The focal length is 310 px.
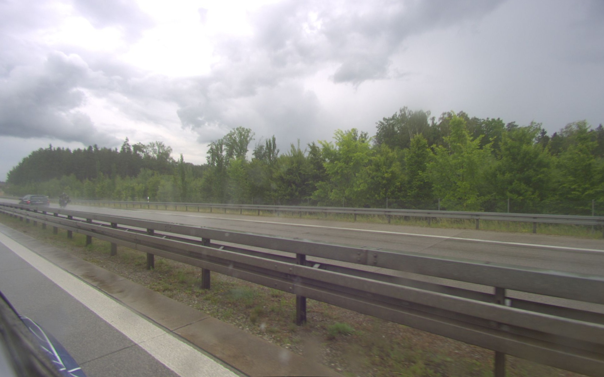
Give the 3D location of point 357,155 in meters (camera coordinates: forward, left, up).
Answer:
(20.28, -3.90, 1.97)

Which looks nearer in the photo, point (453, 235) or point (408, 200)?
point (453, 235)

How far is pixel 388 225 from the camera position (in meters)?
15.7

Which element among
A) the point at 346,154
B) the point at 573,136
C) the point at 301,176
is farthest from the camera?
the point at 301,176

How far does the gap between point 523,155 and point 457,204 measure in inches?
156

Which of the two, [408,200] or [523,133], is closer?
[523,133]

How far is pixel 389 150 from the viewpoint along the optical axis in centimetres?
1972

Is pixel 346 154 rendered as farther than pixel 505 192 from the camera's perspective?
Yes

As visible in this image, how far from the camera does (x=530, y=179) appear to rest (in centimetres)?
1497

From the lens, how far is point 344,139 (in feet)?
69.9

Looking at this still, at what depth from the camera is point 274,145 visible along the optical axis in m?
26.9

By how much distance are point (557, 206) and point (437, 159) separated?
5833 millimetres

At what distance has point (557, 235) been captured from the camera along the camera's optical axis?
1157cm

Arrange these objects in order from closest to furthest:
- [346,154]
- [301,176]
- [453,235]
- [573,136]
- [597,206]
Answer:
[453,235] < [597,206] < [573,136] < [346,154] < [301,176]

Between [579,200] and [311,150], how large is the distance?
50.9ft

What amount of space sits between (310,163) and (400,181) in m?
7.44

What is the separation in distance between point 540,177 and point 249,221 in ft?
48.3

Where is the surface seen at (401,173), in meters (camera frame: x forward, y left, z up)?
(19.28, -6.40, 0.81)

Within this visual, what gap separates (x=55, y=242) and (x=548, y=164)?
19.7 meters

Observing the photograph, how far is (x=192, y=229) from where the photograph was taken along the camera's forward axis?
14991mm

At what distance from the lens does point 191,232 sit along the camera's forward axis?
13.7m

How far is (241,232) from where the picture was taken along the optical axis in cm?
1368

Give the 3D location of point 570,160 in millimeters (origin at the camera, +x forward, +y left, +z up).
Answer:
(14466, -12575, 1195)
